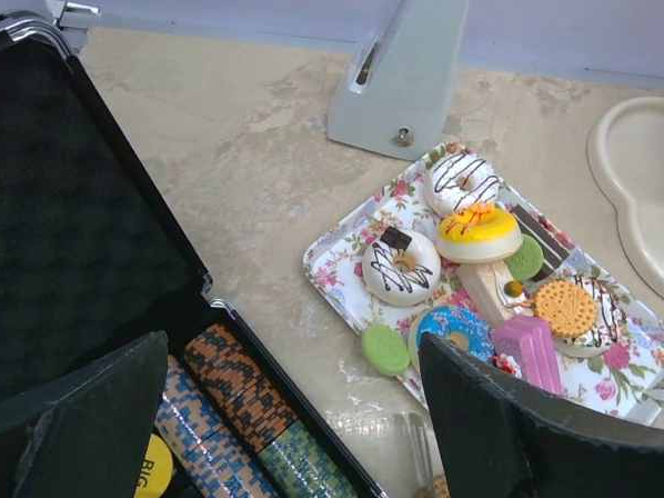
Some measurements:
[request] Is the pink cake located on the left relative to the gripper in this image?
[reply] no
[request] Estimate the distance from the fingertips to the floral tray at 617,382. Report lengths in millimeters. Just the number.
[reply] 357
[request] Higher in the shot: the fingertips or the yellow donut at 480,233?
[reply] the yellow donut at 480,233
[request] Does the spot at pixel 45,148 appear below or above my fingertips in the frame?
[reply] above
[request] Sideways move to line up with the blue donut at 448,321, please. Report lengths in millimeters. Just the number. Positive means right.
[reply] 115
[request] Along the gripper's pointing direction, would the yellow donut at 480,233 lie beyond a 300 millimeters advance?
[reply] no
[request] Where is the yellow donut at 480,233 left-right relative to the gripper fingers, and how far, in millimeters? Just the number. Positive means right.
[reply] 138
